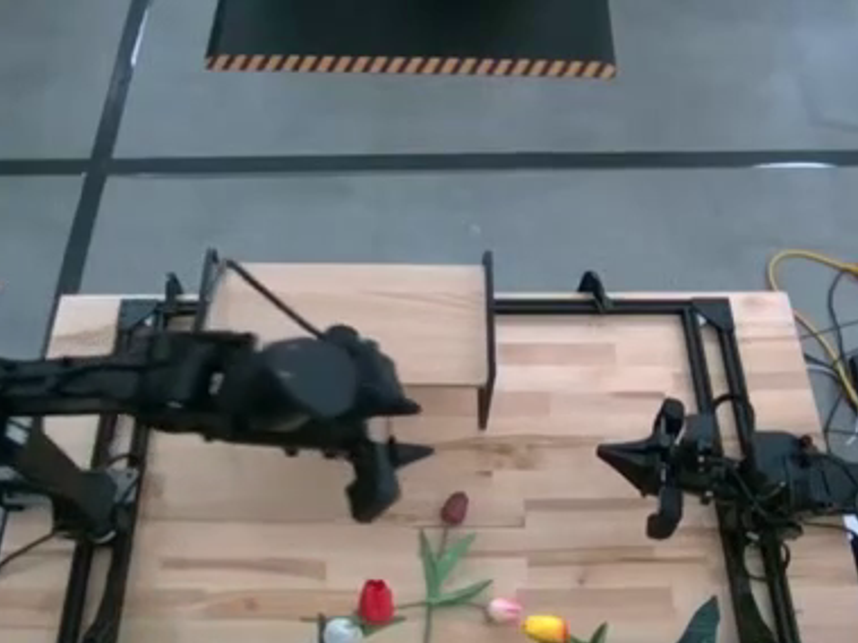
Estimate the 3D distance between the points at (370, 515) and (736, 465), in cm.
49.4
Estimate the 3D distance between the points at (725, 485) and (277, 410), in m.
0.583
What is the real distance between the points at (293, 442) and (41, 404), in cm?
20.7
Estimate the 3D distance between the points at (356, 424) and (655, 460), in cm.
42.3
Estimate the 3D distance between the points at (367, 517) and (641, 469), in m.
0.422
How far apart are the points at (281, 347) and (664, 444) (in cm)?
55.5
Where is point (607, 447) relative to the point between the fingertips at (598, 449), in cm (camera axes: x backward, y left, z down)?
0.5, -1.0, -0.3
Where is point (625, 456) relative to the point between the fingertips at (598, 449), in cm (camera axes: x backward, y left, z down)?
1.8, -2.9, 0.7
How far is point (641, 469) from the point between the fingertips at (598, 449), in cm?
5.7
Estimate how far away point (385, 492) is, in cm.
59.1
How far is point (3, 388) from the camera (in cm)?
60.3
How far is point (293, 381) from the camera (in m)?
0.517
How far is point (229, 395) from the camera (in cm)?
54.4
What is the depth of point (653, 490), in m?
0.876
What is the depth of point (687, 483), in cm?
86.5
